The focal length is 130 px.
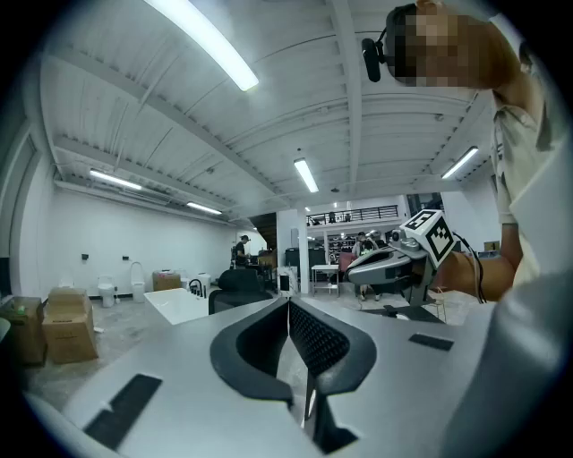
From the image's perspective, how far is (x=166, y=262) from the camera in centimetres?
341.3

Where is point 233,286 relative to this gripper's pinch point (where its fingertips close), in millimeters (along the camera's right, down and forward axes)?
(-442, 389, 896)

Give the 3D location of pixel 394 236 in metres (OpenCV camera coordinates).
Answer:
(0.193, 0.008, 0.208)

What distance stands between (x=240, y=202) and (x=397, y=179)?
4793 mm

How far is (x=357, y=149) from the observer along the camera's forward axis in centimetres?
183.0

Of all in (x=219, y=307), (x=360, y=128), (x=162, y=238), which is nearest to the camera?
(x=219, y=307)

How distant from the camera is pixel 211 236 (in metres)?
5.202

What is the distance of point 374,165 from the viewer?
249.7cm

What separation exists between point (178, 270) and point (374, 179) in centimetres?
632.5

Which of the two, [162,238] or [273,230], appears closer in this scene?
[162,238]

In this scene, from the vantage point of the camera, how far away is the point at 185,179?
8.635 feet

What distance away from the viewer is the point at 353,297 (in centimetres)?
306.5

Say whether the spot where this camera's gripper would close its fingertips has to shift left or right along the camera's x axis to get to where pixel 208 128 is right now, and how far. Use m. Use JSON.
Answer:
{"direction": "left", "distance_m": 1.126}

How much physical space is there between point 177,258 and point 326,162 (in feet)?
16.963

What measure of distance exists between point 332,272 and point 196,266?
469.7cm

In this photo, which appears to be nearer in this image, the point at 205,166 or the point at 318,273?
the point at 205,166

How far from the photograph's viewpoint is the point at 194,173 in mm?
2501

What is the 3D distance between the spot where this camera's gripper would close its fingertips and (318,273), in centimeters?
406.0

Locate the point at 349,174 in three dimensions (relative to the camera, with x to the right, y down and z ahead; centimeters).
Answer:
(145.7, -133.8, 287.1)

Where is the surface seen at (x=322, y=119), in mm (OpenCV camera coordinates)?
(484, -1540, 1507)

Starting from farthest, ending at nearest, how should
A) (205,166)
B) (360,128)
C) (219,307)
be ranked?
(205,166) > (360,128) > (219,307)

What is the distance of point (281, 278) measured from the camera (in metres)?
3.890

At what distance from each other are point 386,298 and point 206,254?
6.022 m

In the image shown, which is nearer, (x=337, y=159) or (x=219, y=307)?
(x=219, y=307)

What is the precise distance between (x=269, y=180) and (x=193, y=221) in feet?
11.320

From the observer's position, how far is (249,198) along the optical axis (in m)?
4.054

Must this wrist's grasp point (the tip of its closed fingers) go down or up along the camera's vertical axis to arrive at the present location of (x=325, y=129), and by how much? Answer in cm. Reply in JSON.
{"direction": "up", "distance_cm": 157.1}
